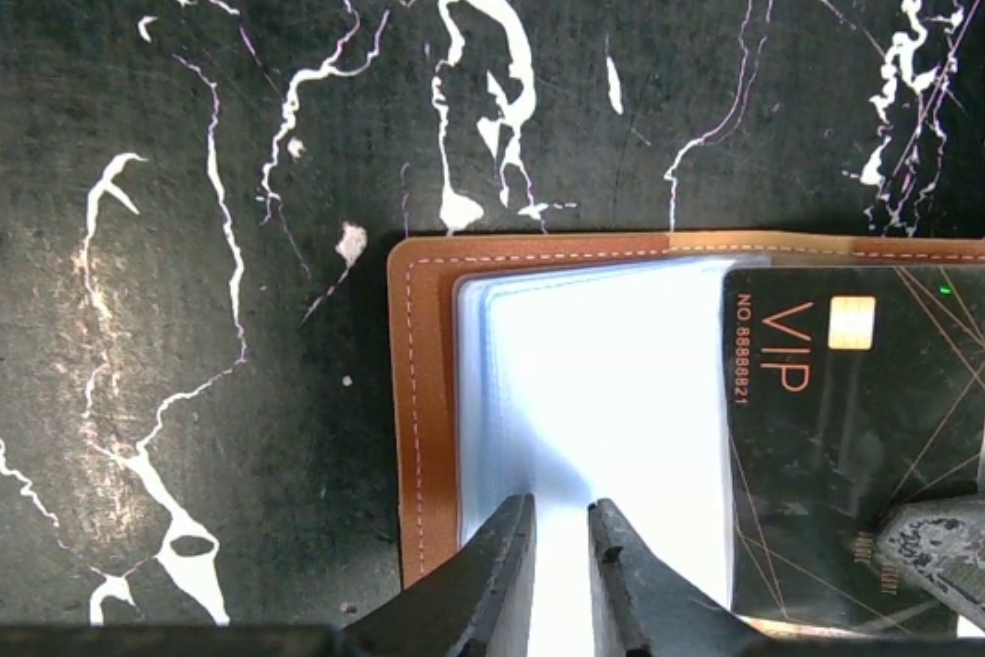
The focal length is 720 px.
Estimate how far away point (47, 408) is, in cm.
12.3
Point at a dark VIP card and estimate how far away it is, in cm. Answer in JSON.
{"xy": [856, 368], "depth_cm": 14.9}
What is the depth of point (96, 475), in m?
0.13
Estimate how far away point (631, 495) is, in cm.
15.8
